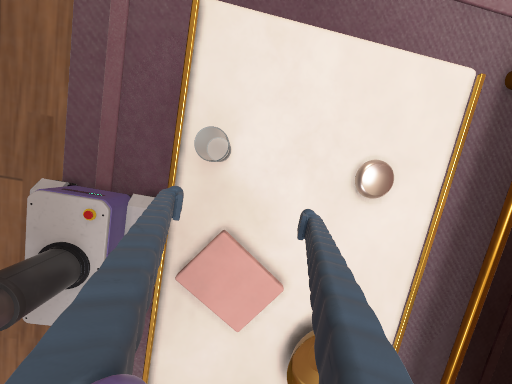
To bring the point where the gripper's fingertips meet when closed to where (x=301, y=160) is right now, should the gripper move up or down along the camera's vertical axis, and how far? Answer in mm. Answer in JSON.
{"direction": "up", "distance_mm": 124}

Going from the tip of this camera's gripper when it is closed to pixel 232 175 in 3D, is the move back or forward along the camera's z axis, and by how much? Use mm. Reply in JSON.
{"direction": "forward", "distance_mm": 212}

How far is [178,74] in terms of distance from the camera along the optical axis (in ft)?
2.85

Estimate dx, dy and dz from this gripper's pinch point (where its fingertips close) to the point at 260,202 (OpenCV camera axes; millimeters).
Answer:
(36, -2, 227)

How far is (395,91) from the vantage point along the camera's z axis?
0.51m

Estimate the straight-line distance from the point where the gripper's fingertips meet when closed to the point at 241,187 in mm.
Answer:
224

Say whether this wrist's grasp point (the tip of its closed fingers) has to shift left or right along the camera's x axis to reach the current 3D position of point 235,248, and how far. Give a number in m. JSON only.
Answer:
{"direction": "left", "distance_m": 0.036}

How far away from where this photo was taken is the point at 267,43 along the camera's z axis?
0.47m

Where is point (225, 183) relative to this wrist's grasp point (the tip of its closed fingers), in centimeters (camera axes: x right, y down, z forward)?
(-6.5, -5.7, 21.4)

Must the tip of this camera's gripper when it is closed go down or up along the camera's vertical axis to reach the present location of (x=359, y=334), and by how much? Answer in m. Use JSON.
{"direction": "down", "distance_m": 0.022}

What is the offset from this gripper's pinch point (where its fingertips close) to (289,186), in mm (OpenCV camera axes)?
(121, -49, 227)

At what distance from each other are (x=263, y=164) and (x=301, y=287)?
40.6cm

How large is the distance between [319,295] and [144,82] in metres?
1.12

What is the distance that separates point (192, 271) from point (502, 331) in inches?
80.13

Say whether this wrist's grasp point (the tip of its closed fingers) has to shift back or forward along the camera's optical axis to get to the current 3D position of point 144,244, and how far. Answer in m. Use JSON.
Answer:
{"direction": "back", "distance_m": 0.195}

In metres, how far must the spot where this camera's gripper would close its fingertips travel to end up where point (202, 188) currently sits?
0.25

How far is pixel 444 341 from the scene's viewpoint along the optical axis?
1.17 m

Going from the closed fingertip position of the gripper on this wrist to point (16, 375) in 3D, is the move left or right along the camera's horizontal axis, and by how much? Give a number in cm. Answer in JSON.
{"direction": "left", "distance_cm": 3.0}

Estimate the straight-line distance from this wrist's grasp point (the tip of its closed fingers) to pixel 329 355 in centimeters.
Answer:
24.0

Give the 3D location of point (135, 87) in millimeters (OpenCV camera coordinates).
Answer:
(-580, -503, 864)
